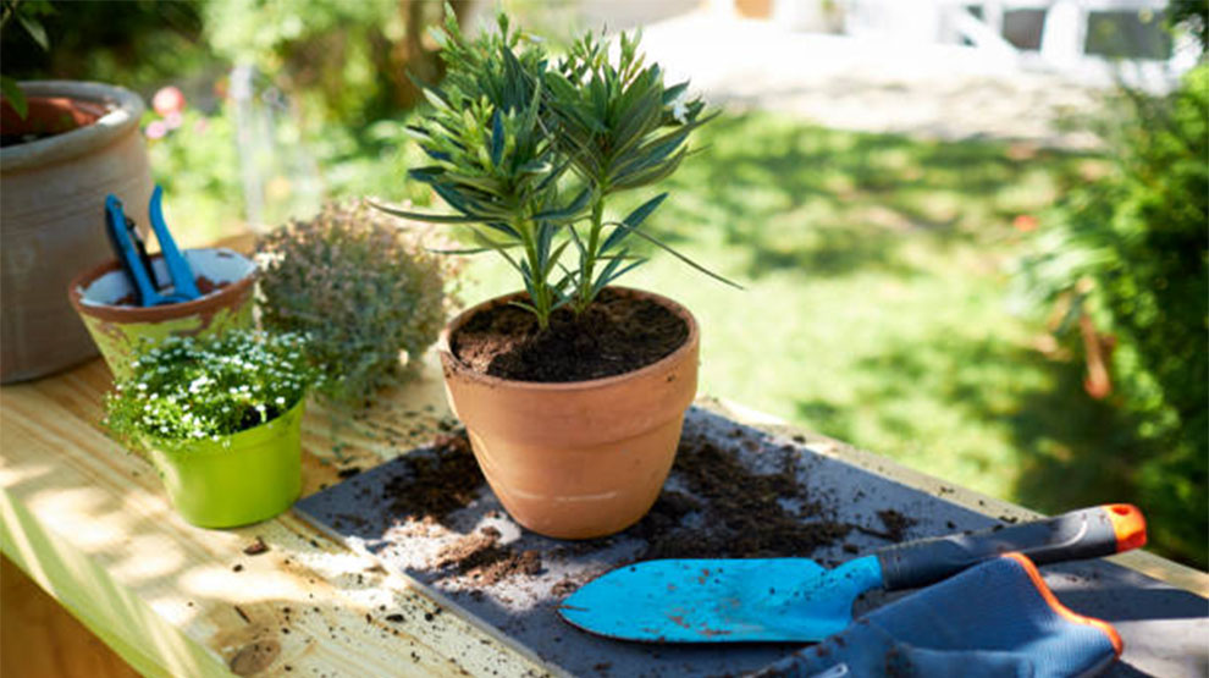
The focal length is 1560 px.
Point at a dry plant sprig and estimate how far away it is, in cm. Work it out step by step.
Position in the image: (354, 293)
Opposite edges: (286, 225), (415, 362)
Size in pixels = √((415 − 286)² + (362 − 225)²) = 188 px
Physical size ≈ 15.6 cm
Distance = focal length × physical size ÷ size in pixels = 1560 × 15.6 ÷ 188 = 129.4 cm
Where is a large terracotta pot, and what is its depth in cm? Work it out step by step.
Position in the image: (575, 436)
Opposite edges: (470, 439), (680, 429)
Size in pixels = √((680 − 470)² + (439 − 429)²) = 210 px
Physical size ≈ 14.5 cm
Distance = focal length × physical size ÷ size in pixels = 1560 × 14.5 ÷ 210 = 107.7 cm
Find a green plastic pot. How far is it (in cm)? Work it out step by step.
Position in the image: (236, 474)
Opposite edges: (167, 494), (301, 453)
Size in pixels = √((301 − 167)² + (494 − 453)²) = 140 px
Physical size ≈ 10.1 cm
Distance = focal length × physical size ÷ size in pixels = 1560 × 10.1 ÷ 140 = 112.5 cm
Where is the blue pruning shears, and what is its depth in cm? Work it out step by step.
Position in the image: (142, 260)
Opposite edges: (110, 193), (177, 302)
Size in pixels = √((177 − 110)² + (302 − 193)²) = 128 px
Physical size ≈ 10.3 cm
Distance = focal length × physical size ÷ size in pixels = 1560 × 10.3 ÷ 128 = 125.5 cm
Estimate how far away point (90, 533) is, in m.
1.144
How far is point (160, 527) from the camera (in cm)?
115.1
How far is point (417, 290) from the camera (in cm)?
131.9
